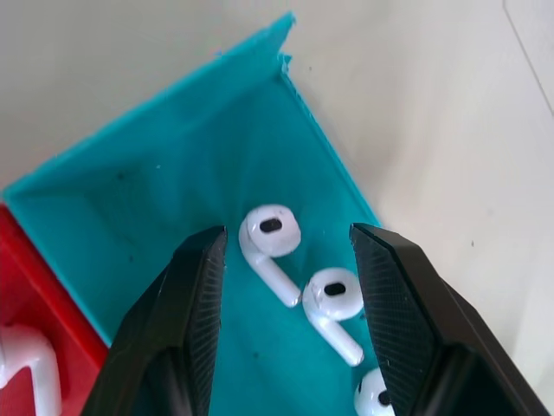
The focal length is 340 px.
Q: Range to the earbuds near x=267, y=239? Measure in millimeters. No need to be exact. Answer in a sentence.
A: It's about 101 millimeters away.
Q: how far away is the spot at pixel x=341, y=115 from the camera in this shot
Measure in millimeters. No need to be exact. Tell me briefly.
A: 119 millimeters, roughly.
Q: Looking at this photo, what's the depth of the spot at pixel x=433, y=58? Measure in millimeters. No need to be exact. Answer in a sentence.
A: It's 125 millimeters away.
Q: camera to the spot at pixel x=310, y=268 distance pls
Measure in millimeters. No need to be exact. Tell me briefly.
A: About 115 millimeters from the camera.
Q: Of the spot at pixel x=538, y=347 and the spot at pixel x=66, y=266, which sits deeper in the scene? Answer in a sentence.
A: The spot at pixel x=538, y=347 is further away.
